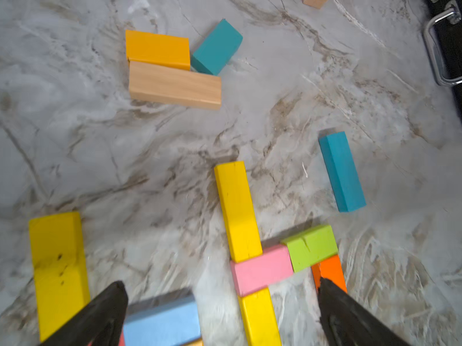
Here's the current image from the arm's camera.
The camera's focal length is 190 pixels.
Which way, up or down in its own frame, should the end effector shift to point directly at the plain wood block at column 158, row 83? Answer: Move the gripper up.
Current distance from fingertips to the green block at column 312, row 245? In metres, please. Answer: About 0.147 metres.
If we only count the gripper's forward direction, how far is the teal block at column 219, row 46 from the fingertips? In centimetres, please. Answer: The teal block at column 219, row 46 is 18.3 centimetres ahead.
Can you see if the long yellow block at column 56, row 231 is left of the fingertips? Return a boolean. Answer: True
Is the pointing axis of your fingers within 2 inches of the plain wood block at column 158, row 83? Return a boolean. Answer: False
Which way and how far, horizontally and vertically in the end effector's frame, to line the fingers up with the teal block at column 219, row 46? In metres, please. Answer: You'd move 0.002 metres left and 0.114 metres up.
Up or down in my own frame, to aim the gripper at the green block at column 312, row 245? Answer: Move the gripper down.
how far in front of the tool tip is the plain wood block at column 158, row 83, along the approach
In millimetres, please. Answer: Around 142 millimetres to go.
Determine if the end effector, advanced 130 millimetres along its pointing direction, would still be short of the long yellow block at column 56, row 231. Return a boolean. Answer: False
